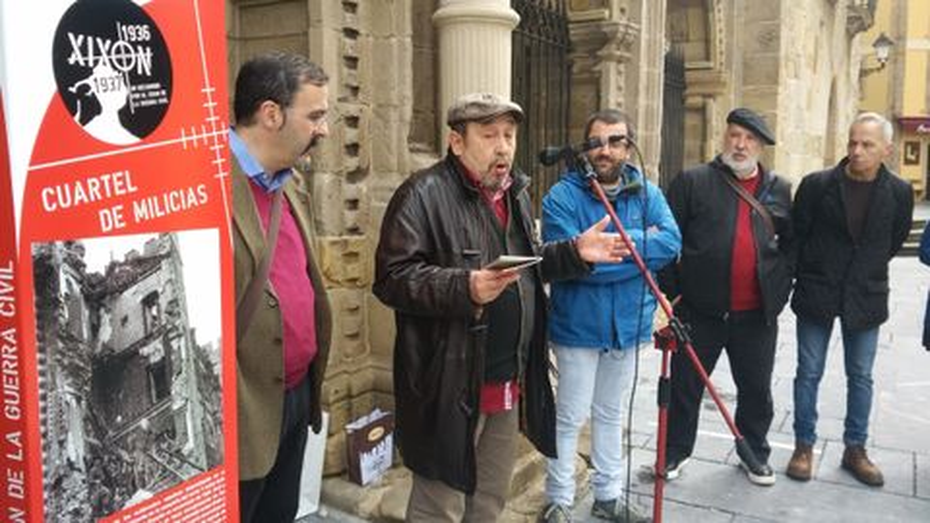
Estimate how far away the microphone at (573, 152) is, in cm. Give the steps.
Edge pixels: (537, 156), (600, 146)
Actual span parallel to the image plane ≈ 22.3 cm
Apparent span = √((600 − 537)² + (156 − 146)²) = 64 px
Focal length ≈ 800 px
Depth = focal length × actual span ÷ apparent span = 800 × 22.3 ÷ 64 = 278.8 cm
